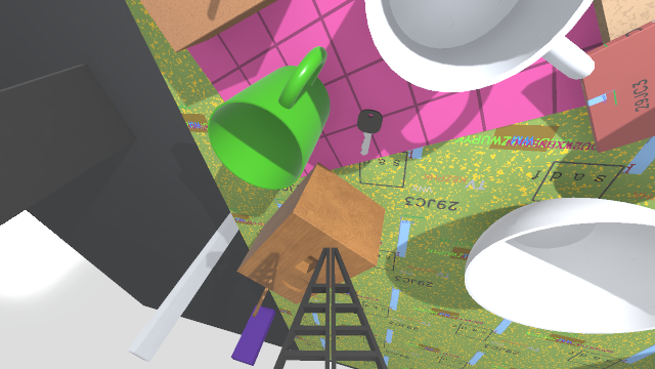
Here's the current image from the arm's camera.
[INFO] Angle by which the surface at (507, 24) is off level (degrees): 90
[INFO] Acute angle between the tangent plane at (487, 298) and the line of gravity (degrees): 14
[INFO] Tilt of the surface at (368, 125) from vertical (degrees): 90
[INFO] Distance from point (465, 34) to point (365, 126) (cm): 9.7
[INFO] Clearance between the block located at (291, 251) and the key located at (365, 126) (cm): 4.2
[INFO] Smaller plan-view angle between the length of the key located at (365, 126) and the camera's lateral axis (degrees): 86
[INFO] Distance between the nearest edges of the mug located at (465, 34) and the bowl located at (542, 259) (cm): 9.2
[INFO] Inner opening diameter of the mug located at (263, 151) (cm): 7.1
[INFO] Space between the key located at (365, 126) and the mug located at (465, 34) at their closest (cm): 5.7
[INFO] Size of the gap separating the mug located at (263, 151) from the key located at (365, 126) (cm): 2.7
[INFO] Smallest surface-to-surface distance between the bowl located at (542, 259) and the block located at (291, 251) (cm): 7.8
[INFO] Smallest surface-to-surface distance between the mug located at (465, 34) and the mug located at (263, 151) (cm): 3.8
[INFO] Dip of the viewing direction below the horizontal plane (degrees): 46
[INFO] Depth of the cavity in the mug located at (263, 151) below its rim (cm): 7.6
